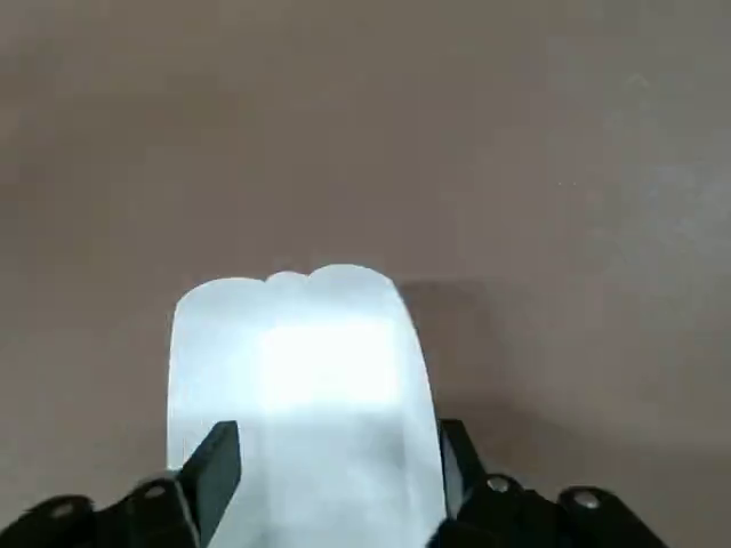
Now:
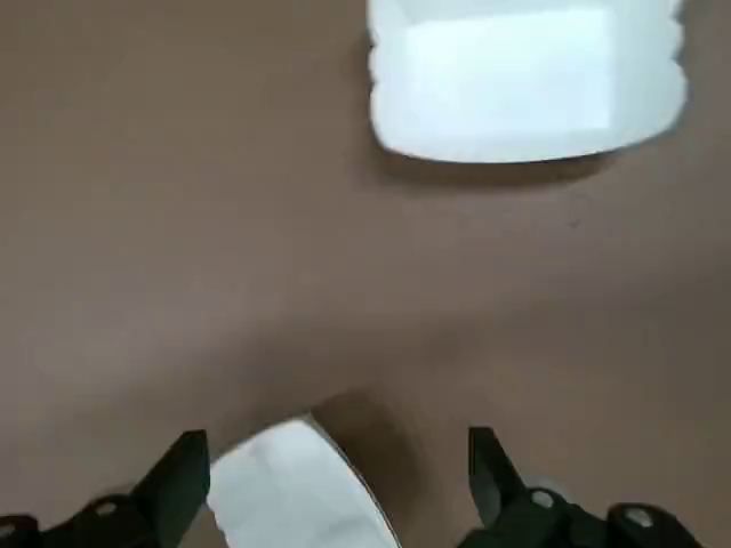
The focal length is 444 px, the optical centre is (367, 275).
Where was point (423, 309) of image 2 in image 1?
[540, 123]
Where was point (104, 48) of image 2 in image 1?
out of view
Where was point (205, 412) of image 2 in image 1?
[222, 227]
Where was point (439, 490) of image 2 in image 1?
[507, 391]
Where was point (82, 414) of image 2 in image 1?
[95, 211]
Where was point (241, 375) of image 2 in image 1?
[278, 185]
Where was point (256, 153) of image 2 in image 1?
out of view
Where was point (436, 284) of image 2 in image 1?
[568, 90]
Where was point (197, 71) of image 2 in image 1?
out of view
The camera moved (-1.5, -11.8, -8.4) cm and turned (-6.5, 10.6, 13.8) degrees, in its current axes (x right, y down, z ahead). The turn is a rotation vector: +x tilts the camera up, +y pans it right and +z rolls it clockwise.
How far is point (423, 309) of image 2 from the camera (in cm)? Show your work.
In image 1: (540, 123)
Lens distortion: small
Without the rotation = (540, 123) rotated by (6.5, -10.6, -13.8) degrees = (411, 45)
Parallax in y = 45 - 309 = -264 px
Pixels from centre = 45 - 275 = -230 px
Depth = (focal length * move down - pixels from centre * move ahead) / parallax = (444 * (-11.8) - (-230) * (-8.4)) / (-264) = (-5239.2 - 1932) / (-264) = -7171.2 / (-264) = 27.2 cm
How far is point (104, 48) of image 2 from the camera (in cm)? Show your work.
In image 1: out of view, so can't triangulate
Depth by eye ~ 29.4 cm
